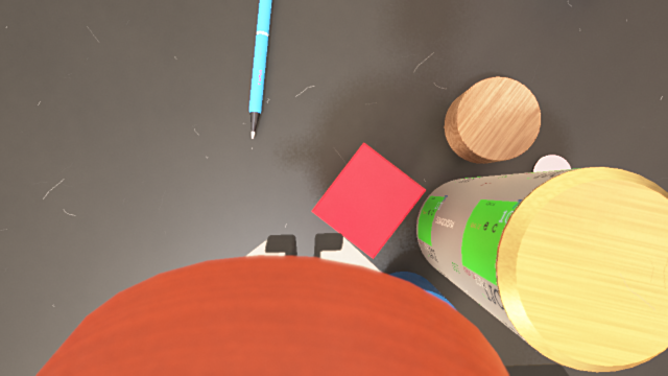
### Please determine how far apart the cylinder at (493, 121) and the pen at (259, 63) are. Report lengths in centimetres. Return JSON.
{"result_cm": 15.1}

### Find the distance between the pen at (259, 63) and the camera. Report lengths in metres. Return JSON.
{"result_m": 0.222}

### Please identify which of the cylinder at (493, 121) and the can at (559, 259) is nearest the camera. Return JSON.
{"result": "can"}

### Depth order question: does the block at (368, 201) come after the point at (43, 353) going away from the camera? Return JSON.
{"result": false}

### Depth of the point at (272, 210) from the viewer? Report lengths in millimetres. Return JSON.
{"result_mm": 230}

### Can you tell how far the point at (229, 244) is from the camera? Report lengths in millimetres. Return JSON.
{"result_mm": 230}

